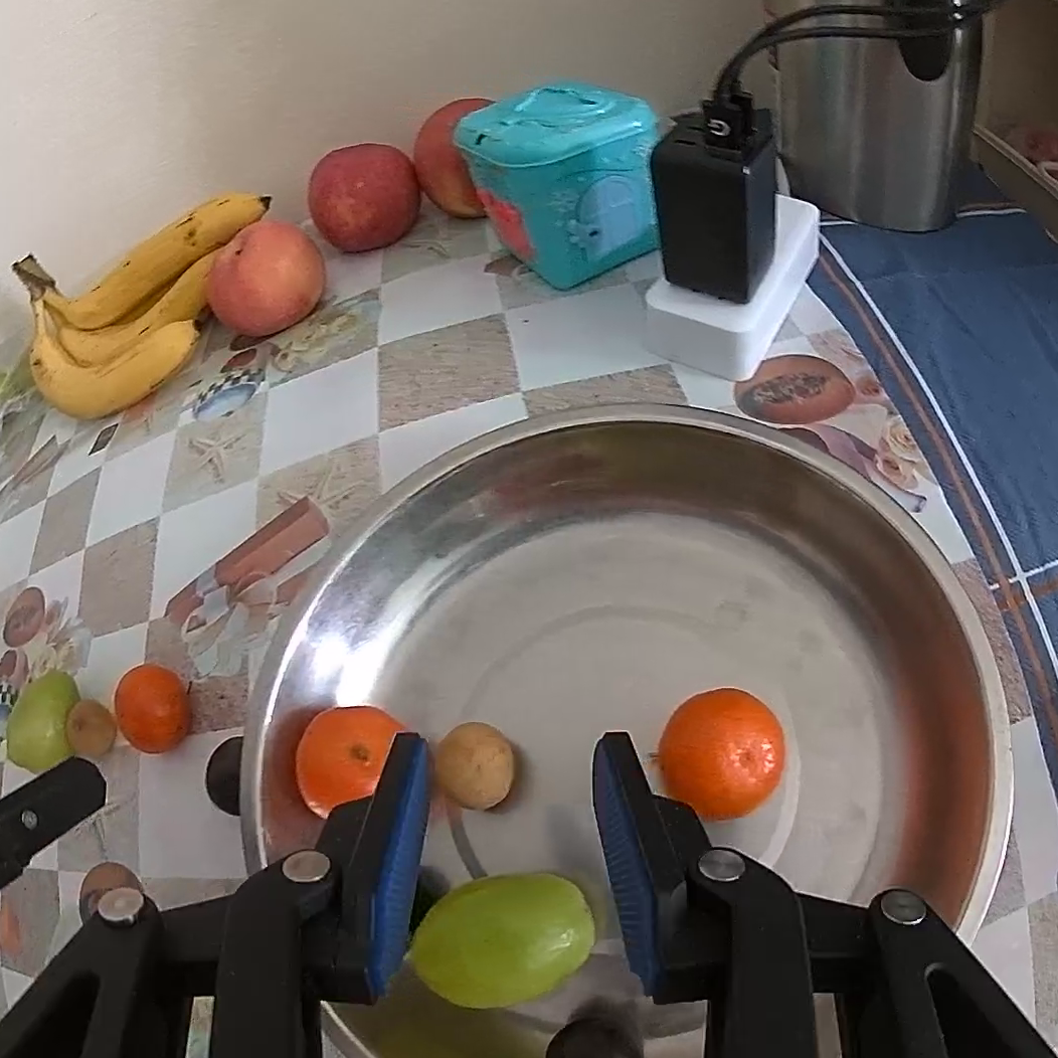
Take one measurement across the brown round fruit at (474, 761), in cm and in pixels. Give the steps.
Actual size ≈ 2.7 cm
Opposite edges: (474, 722), (474, 809)
Size in pixels = 809 - 722 = 87 px
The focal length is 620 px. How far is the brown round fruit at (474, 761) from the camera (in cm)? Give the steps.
Depth = focal length · actual size / size in pixels = 620 · 2.7 / 87 = 19.2 cm
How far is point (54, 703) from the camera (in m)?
0.233
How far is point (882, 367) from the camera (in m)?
0.219
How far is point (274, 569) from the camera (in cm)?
25.6
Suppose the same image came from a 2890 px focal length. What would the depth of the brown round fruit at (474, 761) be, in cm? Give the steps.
Depth = focal length · actual size / size in pixels = 2890 · 2.7 / 87 = 89.7 cm
